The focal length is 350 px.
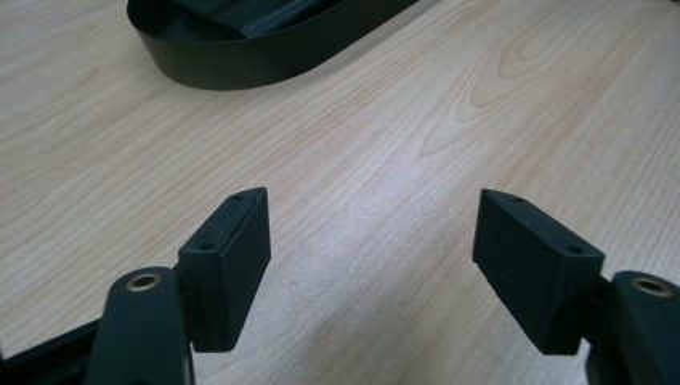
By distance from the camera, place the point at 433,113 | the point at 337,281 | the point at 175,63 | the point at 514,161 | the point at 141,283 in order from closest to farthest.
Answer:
the point at 141,283, the point at 337,281, the point at 514,161, the point at 433,113, the point at 175,63

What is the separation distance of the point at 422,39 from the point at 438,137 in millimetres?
89

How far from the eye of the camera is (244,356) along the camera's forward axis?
4.76 inches

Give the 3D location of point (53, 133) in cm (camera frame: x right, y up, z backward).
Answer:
(-16.8, 3.5, -20.2)

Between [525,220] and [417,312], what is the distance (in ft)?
0.197

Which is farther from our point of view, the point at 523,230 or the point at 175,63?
the point at 175,63

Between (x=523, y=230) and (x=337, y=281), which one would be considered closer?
(x=523, y=230)

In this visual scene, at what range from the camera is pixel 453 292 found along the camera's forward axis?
0.127 m

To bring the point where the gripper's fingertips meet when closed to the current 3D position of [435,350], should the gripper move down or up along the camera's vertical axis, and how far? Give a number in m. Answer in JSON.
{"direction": "down", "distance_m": 0.046}

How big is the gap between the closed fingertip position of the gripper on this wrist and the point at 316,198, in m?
0.050

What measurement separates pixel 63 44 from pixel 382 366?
1.056 feet

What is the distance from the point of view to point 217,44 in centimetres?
18.6

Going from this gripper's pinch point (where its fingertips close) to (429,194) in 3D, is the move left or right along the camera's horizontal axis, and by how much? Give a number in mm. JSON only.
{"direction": "right", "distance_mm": 30}

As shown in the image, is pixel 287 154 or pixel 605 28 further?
pixel 605 28

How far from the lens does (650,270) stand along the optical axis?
0.411 feet

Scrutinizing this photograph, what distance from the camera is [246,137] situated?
0.186 metres

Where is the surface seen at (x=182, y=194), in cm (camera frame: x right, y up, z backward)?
(-7.6, -0.1, -16.7)

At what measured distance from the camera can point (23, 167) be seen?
0.188 m

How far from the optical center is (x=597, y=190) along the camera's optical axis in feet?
0.483

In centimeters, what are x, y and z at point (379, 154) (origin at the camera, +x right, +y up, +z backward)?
(1.9, 1.9, -17.0)

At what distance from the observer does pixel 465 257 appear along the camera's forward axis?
0.135m

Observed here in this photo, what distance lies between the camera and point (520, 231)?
7.9cm

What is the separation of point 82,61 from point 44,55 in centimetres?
3.8

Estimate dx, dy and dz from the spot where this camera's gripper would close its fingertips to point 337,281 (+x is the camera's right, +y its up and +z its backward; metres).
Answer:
(-0.011, -0.027, -0.021)

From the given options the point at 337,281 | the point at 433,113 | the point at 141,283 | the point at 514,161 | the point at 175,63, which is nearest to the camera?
the point at 141,283

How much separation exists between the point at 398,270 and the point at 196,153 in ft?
0.395

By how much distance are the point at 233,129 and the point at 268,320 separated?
0.108 metres
